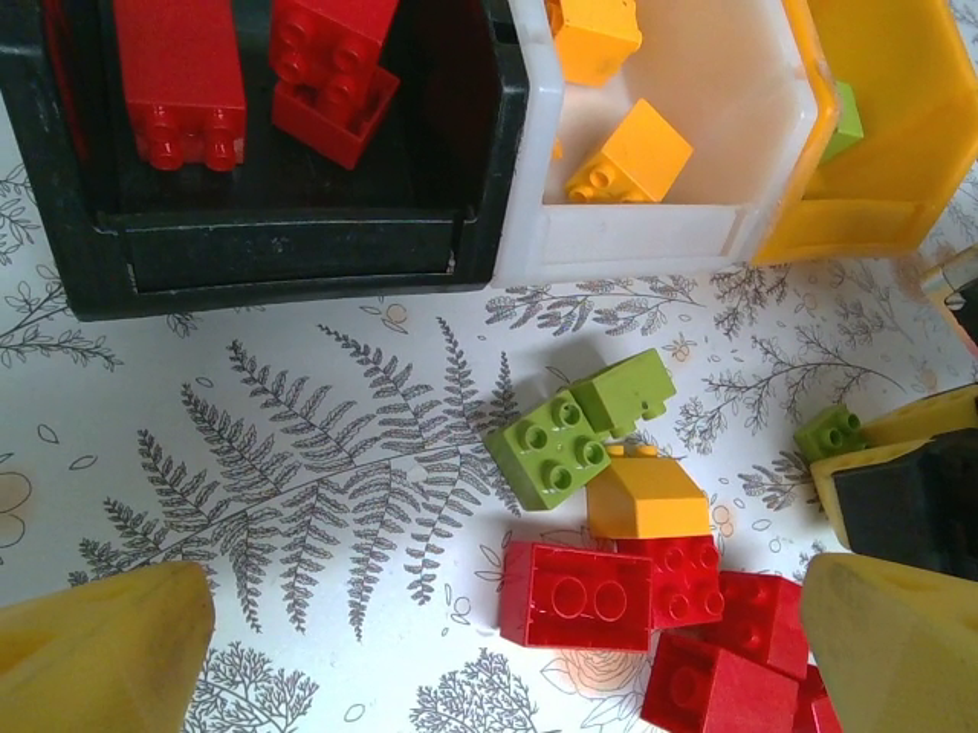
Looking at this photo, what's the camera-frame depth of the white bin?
23.9 cm.
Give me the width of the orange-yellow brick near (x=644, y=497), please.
My estimate is 4.2 cm.
